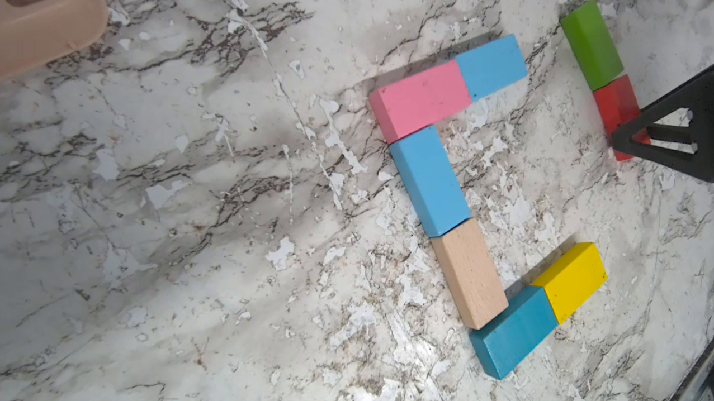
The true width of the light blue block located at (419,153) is 32 mm.
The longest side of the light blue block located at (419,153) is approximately 58 mm.
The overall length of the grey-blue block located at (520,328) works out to 63 mm.
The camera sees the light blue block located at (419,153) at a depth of 223 mm.
